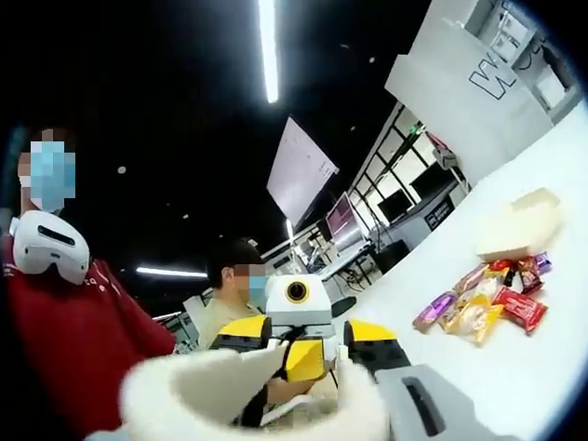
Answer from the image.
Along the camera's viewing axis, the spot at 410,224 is 2.153m out.
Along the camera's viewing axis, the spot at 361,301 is 0.553m out.
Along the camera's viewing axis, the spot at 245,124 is 2.185m out.
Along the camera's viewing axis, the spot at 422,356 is 0.161m out.
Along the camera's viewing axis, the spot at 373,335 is 0.076m out.
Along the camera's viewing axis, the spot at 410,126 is 3.029m out.
